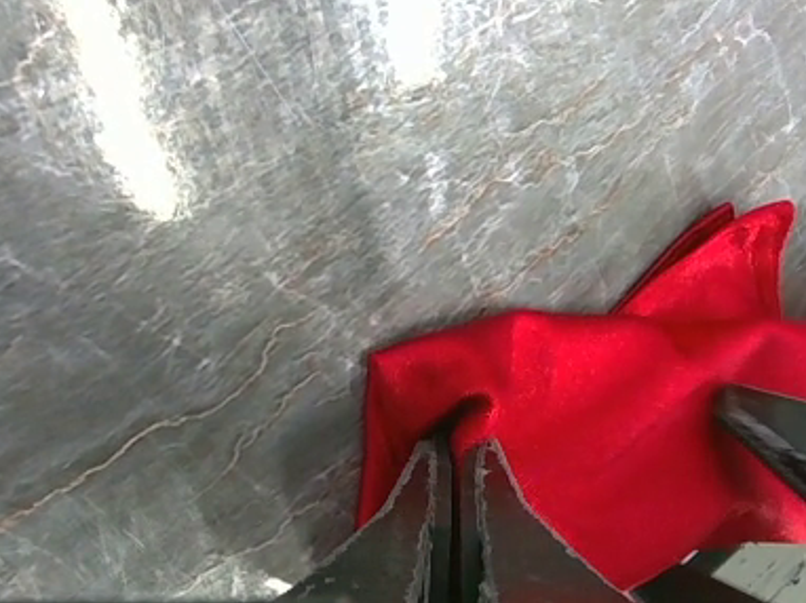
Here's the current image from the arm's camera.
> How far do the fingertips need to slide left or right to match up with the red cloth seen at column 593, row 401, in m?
0.028 m to the right, approximately.
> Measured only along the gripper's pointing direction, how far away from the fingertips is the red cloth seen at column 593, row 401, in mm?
Roughly 22 mm.
